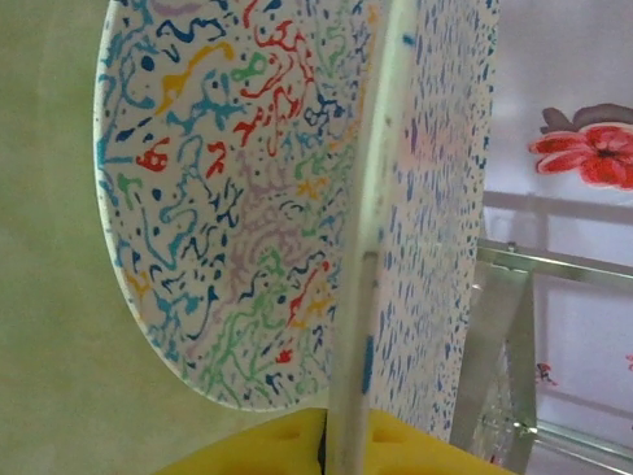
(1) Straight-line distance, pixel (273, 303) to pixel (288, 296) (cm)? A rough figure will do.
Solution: They're about 1 cm apart.
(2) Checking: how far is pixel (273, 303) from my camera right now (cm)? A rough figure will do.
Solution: The depth is 22 cm.
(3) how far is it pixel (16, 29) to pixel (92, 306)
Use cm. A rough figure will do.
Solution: Estimated: 8 cm.
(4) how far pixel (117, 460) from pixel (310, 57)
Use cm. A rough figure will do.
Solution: It comes to 18 cm.
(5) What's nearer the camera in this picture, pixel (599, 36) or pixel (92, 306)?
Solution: Pixel (92, 306), I think.
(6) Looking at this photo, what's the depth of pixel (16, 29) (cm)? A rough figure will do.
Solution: The depth is 13 cm.
